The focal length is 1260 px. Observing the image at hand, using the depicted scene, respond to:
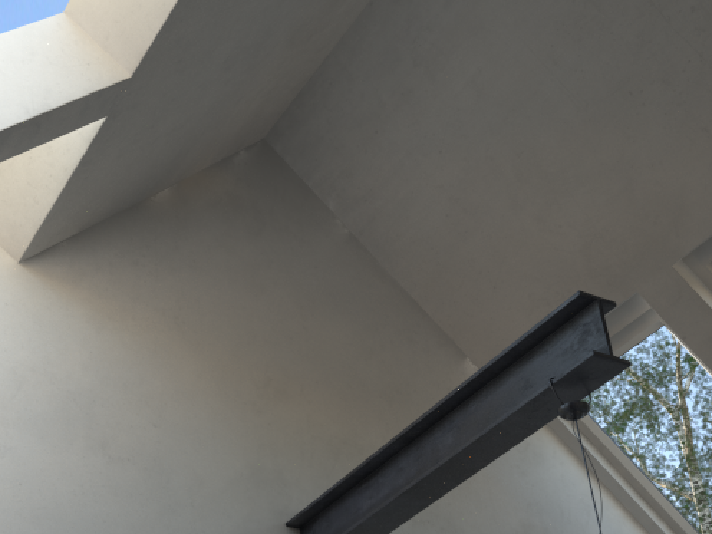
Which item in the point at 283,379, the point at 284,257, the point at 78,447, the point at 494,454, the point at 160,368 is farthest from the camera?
the point at 284,257

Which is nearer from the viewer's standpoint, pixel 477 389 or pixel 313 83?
pixel 477 389

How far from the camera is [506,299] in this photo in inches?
214

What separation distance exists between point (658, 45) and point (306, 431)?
6.07 ft

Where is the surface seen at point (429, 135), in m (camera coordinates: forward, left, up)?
(5.29, -0.30, 0.51)

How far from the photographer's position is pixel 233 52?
14.5ft

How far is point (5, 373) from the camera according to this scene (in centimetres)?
422

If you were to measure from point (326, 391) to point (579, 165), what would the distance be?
4.22 ft

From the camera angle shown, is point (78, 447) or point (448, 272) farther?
point (448, 272)

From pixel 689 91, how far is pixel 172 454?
7.27ft

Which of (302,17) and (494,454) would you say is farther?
(302,17)

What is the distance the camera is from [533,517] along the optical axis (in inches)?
208

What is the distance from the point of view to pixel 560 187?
201 inches

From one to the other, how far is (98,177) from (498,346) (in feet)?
6.53

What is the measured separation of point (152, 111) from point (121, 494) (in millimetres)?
1295

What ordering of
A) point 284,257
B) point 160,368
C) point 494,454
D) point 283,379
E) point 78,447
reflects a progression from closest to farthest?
point 494,454, point 78,447, point 160,368, point 283,379, point 284,257

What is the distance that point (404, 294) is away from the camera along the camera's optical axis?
18.5 feet

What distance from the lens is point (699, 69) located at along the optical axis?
466 cm

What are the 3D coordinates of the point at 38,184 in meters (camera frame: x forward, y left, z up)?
(4.28, 1.07, 0.28)

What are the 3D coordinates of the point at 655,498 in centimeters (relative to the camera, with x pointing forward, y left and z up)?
(564, -131, -103)

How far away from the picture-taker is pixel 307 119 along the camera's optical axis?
554 cm

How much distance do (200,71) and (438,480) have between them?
61.9 inches

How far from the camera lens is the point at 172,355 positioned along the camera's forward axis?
15.4 ft
